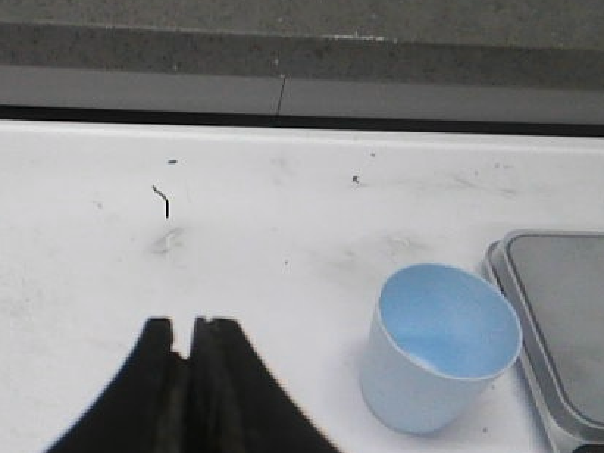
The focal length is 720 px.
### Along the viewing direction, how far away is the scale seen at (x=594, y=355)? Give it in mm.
431mm.

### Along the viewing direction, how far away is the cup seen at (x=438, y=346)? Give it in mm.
450mm.

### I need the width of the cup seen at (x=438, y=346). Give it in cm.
10.0cm.

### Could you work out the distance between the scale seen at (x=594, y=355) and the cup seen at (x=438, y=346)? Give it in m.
0.087m.

